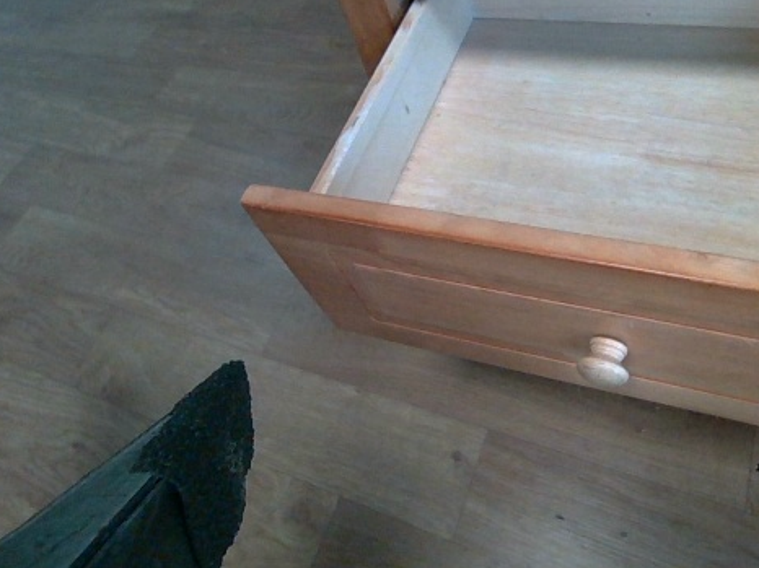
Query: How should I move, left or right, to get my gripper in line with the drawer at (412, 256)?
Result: For alignment with the drawer at (412, 256), the direction of travel is left.
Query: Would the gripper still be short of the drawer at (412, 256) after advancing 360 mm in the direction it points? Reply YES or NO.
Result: NO
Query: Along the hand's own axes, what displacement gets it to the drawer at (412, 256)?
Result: The fingertips will meet the drawer at (412, 256) after a gripper-frame move of 25 mm to the left, 95 mm down and 192 mm forward.
